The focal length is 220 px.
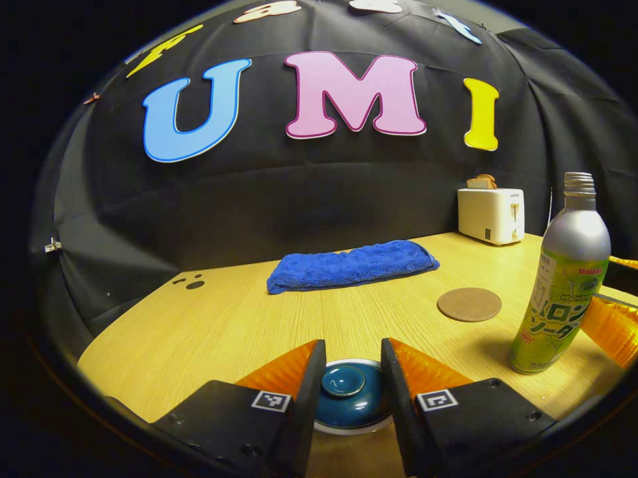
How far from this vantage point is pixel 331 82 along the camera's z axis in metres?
0.41

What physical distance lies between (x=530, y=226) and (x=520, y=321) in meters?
0.72

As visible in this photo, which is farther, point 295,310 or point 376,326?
point 295,310

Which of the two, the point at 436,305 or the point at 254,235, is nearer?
the point at 436,305

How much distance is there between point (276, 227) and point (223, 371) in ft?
1.39

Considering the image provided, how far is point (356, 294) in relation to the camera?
1.180 feet

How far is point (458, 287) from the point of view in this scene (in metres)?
0.30

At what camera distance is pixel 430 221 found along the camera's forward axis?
23.30 inches

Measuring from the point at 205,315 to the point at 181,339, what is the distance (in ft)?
0.29

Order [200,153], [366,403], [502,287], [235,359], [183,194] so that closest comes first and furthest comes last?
[366,403], [235,359], [502,287], [200,153], [183,194]

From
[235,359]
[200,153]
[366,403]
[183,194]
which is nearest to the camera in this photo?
[366,403]

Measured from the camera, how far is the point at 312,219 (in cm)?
55.9

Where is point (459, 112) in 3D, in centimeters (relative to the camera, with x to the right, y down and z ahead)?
(39.4, -44.2, 43.5)

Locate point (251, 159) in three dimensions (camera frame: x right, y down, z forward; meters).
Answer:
(-0.170, -0.219, 0.479)

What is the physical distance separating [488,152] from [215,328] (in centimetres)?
86.8

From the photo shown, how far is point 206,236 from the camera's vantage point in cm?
55.0

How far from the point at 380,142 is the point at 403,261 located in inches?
13.57

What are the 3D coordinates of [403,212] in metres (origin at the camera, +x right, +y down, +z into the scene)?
(0.238, -0.088, 0.572)

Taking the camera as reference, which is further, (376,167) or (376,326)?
(376,167)

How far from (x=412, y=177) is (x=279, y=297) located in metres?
0.48

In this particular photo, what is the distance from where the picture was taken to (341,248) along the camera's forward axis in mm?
598

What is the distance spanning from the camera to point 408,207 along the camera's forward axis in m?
0.57

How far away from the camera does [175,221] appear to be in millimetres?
518
